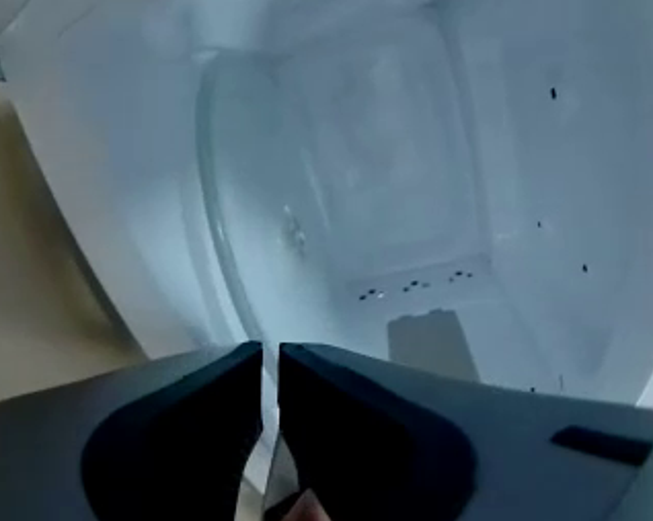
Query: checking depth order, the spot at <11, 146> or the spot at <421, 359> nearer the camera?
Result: spot at <11, 146>
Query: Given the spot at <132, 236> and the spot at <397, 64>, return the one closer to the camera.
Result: spot at <132, 236>
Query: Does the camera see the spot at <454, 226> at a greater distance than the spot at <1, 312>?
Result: Yes
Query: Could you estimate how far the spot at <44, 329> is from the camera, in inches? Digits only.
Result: 3.4
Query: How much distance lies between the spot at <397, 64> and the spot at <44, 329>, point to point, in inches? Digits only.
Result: 12.9
